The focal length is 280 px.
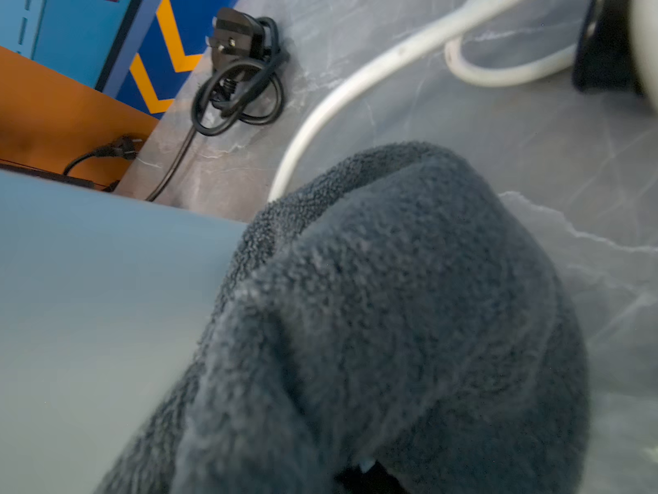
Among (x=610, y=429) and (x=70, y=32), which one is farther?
(x=70, y=32)

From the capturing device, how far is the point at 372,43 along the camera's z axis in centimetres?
18.2

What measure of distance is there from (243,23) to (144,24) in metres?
0.202

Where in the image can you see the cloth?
(404, 321)

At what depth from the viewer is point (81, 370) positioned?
62mm

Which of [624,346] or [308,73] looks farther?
[308,73]

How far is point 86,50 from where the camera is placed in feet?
1.010

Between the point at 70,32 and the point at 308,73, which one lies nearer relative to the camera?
the point at 308,73

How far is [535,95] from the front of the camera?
129mm

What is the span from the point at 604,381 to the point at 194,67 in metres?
0.479

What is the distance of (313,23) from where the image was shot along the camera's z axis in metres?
0.217

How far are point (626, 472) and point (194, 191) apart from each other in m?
0.342

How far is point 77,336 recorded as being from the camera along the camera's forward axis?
6.3cm

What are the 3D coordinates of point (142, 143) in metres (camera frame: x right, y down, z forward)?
(-0.320, -0.164, 0.438)

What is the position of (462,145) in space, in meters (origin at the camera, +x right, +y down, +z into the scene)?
(0.064, -0.046, 0.143)

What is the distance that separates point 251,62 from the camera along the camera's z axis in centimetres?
21.6

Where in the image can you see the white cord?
[322, 109]

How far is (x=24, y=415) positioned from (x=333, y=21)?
0.831ft

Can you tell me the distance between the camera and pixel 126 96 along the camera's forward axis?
0.371 m
